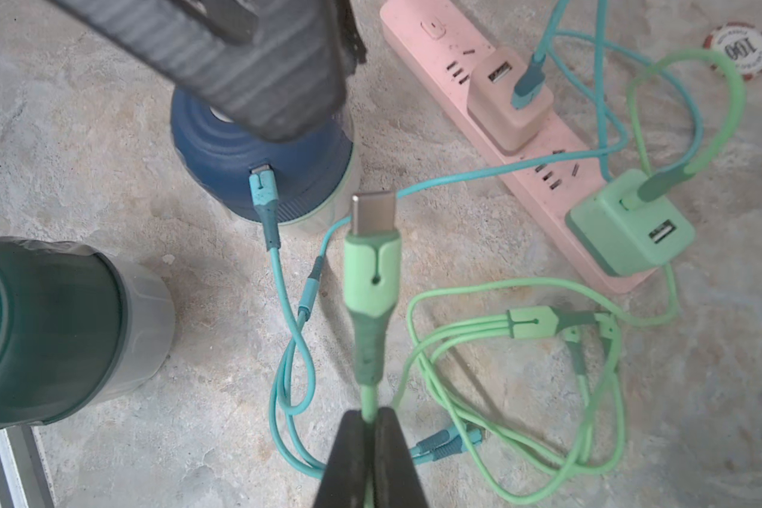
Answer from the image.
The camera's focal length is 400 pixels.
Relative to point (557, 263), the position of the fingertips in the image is lower.
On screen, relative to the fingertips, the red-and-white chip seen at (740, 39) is higher.
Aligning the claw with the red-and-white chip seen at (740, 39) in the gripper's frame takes 0.255 m to the right and 0.056 m up.
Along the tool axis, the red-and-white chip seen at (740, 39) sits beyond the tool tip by 0.232 m.
